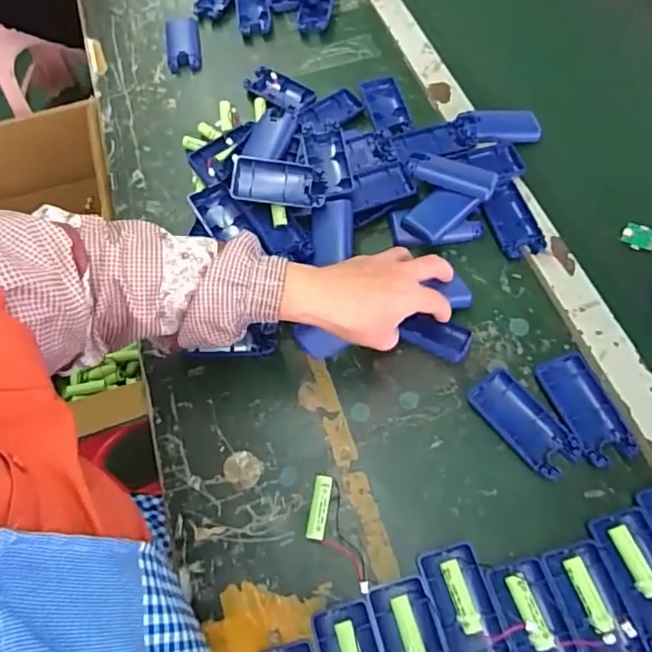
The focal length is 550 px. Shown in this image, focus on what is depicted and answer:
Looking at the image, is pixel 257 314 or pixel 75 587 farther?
pixel 257 314

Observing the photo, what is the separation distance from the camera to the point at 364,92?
2.202ft

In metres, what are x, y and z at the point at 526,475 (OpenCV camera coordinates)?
(0.166, 0.123, 0.468)

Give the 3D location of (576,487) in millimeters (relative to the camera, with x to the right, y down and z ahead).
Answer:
(205, 131, 464)

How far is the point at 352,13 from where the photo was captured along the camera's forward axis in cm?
75.0

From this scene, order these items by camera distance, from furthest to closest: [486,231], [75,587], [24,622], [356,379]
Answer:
[486,231]
[356,379]
[75,587]
[24,622]

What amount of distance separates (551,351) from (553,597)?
7.99 inches

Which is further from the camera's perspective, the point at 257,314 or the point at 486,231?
the point at 486,231

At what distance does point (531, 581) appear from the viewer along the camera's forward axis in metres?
0.424

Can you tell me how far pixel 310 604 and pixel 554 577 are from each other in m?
0.185

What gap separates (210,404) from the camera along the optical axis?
20.03 inches

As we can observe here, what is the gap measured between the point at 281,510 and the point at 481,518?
16.3 centimetres

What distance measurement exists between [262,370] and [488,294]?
233 mm

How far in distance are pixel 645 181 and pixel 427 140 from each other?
1.458 ft

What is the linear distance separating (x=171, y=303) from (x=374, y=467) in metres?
0.219

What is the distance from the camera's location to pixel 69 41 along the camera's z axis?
121.2 centimetres

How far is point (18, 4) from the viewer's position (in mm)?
1135

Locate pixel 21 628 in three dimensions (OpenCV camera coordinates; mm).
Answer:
(-119, 118, 217)

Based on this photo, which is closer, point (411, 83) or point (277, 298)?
point (277, 298)

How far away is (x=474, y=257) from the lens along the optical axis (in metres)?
0.564

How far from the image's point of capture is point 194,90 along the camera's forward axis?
0.700m

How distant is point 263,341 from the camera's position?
52.4 cm

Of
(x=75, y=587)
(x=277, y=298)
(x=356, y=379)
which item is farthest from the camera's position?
(x=356, y=379)
